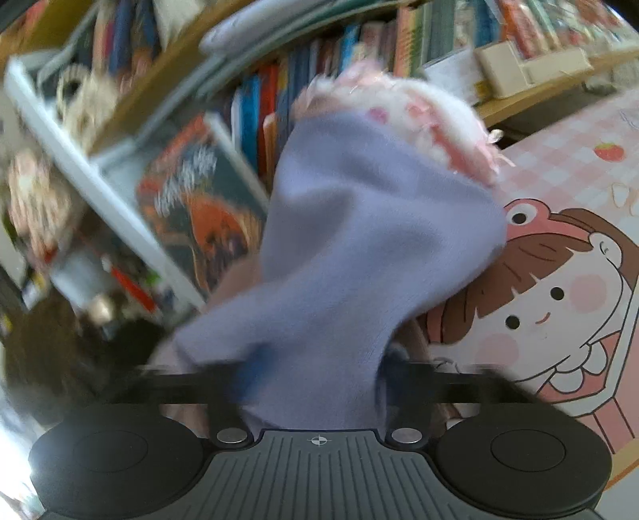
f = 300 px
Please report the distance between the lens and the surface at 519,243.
Around 193 millimeters.
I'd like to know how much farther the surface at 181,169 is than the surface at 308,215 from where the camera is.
The surface at 181,169 is 127 millimeters farther back.
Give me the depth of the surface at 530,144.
259 millimeters, roughly.
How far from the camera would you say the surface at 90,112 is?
About 279 millimeters.
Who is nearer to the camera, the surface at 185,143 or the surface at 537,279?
The surface at 537,279 is closer to the camera.
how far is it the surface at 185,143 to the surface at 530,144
About 410 millimeters.
